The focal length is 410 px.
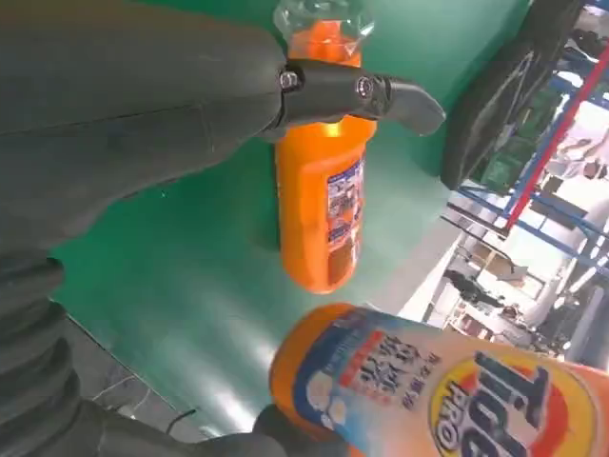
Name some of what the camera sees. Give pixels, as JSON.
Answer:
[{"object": "held bottle", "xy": [511, 401]}]

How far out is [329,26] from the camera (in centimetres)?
24.2

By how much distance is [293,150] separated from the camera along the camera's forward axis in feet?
0.92

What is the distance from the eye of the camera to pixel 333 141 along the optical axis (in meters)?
0.27

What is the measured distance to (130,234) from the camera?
0.26 metres

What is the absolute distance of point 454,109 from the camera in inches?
23.65

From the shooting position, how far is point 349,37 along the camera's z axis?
24.3cm

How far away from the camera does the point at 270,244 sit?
0.40m
